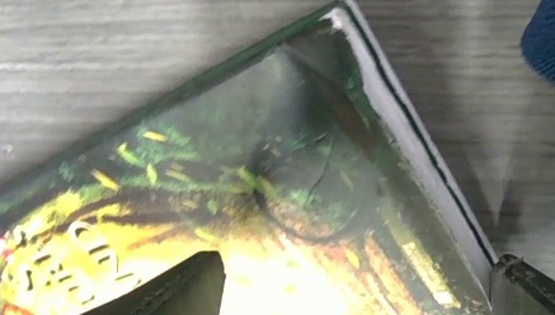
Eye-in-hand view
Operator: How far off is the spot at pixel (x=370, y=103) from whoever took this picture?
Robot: 0.129 metres.
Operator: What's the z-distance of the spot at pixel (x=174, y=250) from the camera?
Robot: 0.178 metres.
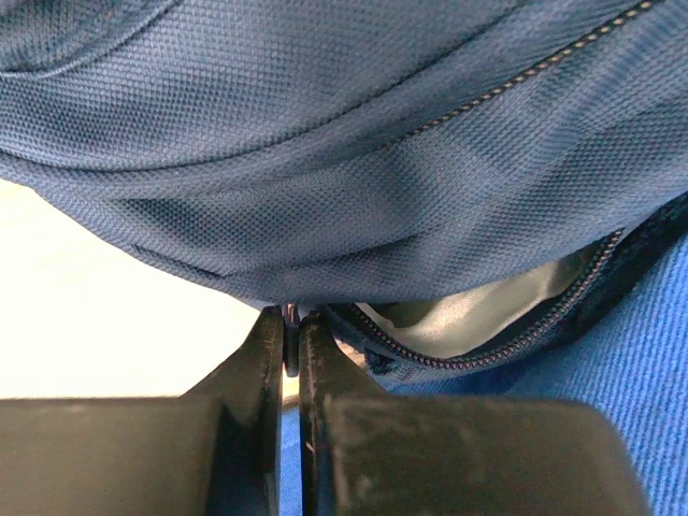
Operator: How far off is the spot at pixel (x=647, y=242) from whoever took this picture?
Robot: 0.129 metres.
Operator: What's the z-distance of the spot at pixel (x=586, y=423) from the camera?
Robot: 0.035 metres.
